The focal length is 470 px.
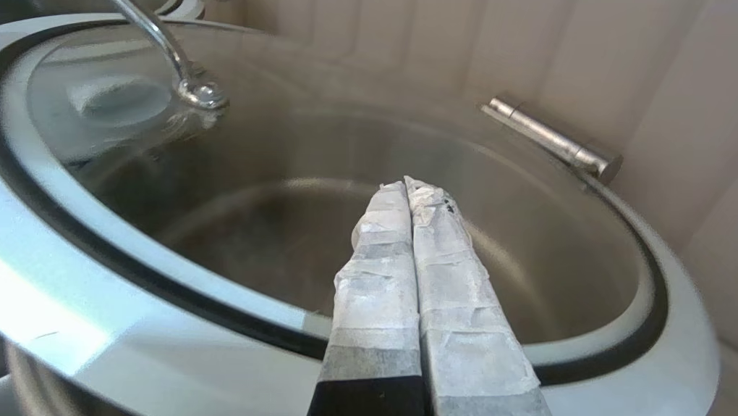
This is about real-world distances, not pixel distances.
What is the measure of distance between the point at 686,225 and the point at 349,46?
386 mm

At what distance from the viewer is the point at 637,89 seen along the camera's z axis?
333 millimetres

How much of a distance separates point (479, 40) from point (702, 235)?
0.24m

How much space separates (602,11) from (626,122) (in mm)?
82

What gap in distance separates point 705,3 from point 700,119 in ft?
0.24

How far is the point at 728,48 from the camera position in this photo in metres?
0.29

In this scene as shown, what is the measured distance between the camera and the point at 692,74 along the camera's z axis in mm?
305

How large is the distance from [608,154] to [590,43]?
84 millimetres

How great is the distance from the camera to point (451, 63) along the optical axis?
0.45 m

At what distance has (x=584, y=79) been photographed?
359 millimetres

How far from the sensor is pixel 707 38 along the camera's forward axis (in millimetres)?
293

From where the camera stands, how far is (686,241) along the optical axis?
342mm

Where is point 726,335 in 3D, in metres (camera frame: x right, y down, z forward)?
(0.270, 0.096, 0.343)

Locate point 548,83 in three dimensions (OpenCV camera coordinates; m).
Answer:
(0.147, -0.102, 0.382)

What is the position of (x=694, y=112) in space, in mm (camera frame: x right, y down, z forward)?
(220, -65, 312)

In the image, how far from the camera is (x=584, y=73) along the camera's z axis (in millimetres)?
358

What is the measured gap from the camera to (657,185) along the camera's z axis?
1.132 ft

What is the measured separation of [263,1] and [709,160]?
1.802 ft
